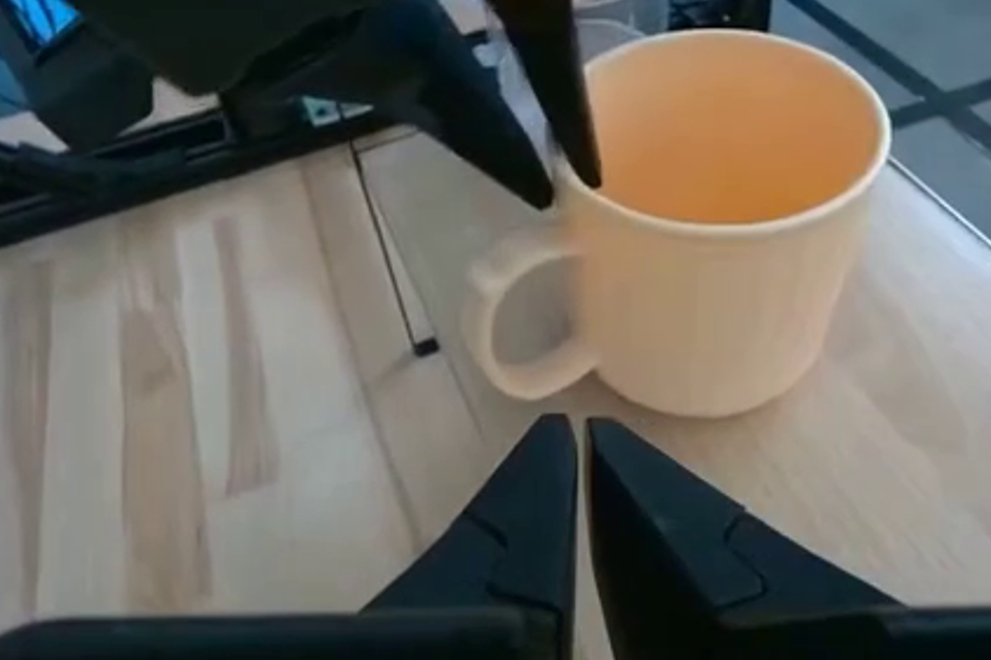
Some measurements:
what's the side-to-side gap from the fingers to the handle
Report lengths in cm. -> Estimate: 0.8 cm left.
How much should the hand move in the plane perpendicular to the gripper's axis to point right at the cup at pixel column 710, row 240 (cm)? -> The move is 3.4 cm right and 0.9 cm up.
remaining end effector advance to the handle (cm)? -> 9.8 cm more.
